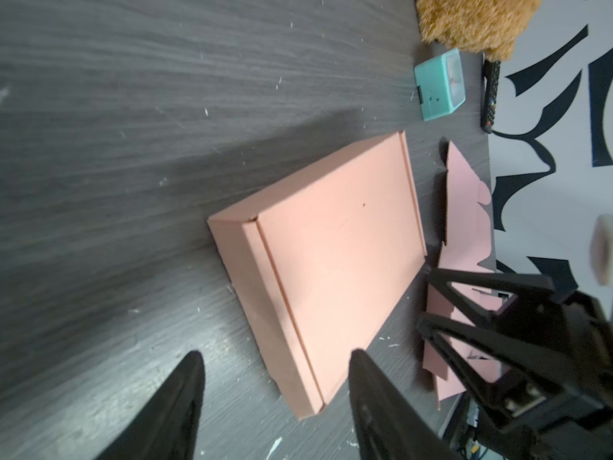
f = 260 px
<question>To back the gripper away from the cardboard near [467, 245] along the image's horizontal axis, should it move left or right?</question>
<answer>left</answer>
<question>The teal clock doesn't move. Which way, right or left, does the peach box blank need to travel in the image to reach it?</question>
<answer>right</answer>
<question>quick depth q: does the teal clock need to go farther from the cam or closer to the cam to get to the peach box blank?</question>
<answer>closer</answer>
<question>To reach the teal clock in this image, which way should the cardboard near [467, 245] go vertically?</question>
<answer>up</answer>
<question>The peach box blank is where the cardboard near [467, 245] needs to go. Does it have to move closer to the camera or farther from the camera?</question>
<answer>closer</answer>
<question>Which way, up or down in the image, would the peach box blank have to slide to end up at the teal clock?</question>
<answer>up</answer>
